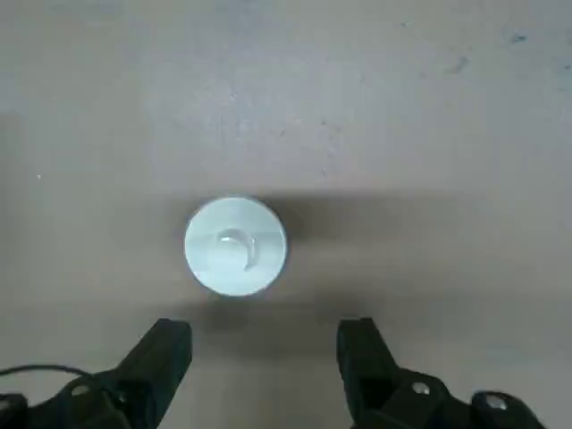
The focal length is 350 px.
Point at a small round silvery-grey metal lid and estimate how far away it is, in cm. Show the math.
Pixel: (235, 237)
Opposite edges: (184, 246), (287, 246)
Span in pixels = 287 - 184 = 103 px
Real span ≈ 6.0 cm
Distance from the camera = focal length × real span / span in pixels = 350 × 6.0 / 103 = 20.4 cm
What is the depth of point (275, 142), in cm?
20.0
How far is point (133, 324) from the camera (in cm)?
22.0
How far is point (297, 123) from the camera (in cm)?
19.8
